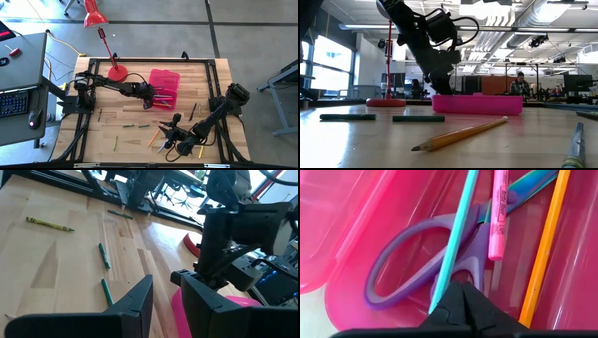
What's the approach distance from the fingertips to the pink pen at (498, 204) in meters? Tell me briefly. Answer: Around 0.026 m to go.
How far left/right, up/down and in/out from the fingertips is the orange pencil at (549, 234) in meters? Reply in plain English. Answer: 0.053 m to the right, 0.029 m up and 0.020 m forward in the gripper frame.
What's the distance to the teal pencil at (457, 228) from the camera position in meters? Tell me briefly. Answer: 0.111 m or so.
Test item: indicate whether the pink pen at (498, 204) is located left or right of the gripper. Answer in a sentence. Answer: I'd say right.
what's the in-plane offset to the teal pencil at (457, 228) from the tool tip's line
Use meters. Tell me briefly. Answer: 0.004 m to the left and 0.034 m up.
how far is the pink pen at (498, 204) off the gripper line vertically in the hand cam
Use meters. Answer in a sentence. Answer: You need 0.046 m up.
